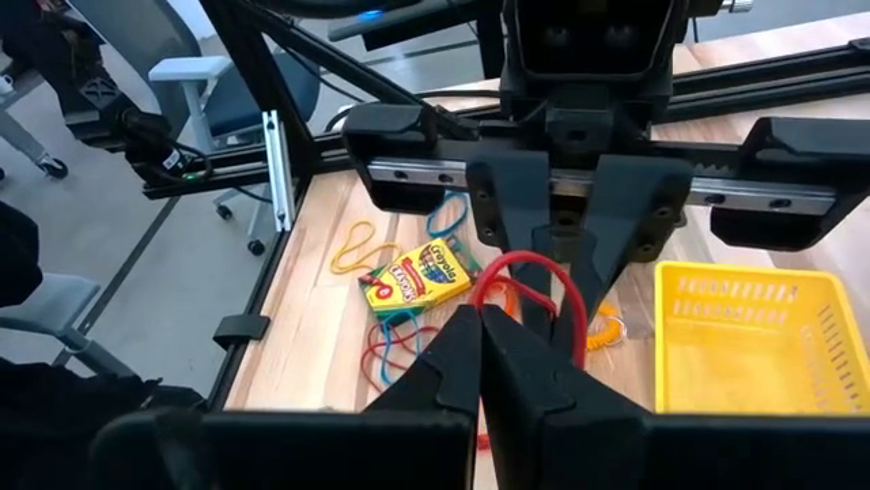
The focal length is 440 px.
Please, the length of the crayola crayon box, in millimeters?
113 millimetres.
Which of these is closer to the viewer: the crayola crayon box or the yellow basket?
The yellow basket.
